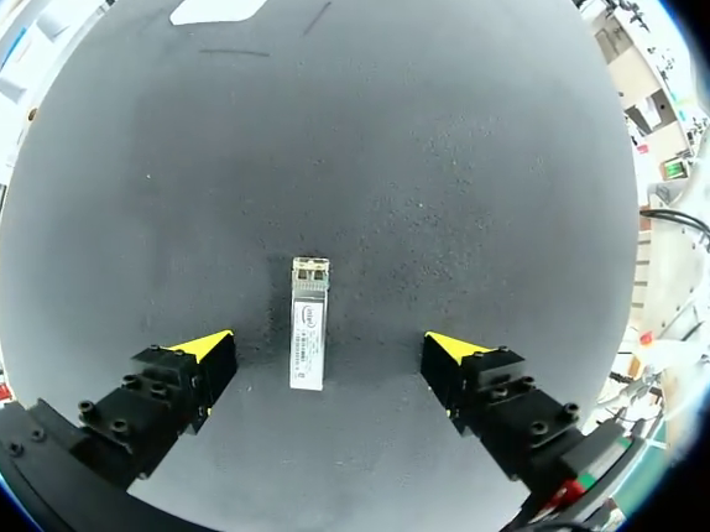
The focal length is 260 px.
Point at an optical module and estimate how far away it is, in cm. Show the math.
Pixel: (307, 340)
Edge pixels: (291, 323), (326, 324)
Size in pixels = sqrt((326 - 291)**2 + (324 - 323)**2) = 35 px
Physical size ~ 1.4 cm
Depth = focal length * physical size / size in pixels = 260 * 1.4 / 35 = 10.4 cm
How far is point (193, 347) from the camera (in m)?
0.081
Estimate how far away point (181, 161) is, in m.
0.112
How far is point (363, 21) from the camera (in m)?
0.119
